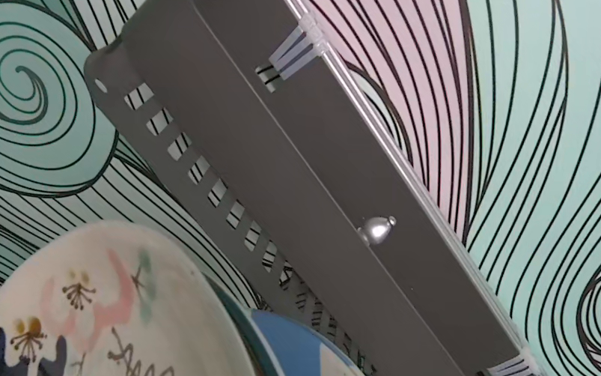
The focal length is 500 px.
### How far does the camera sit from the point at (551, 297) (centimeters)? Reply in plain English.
The estimated depth of the point at (551, 297) from the camera is 39.9 centimeters.

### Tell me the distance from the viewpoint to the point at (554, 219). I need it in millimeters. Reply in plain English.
The point at (554, 219) sits 373 millimeters from the camera.

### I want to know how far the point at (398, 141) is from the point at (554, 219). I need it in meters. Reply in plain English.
The 3D distance between the point at (398, 141) and the point at (554, 219) comes to 0.124 meters.

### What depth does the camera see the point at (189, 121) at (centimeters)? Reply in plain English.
Relative to the camera, the point at (189, 121) sits at a depth of 20.8 centimeters.

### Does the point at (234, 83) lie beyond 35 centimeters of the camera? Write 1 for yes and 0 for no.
0

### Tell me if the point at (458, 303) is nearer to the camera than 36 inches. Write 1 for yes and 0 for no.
1

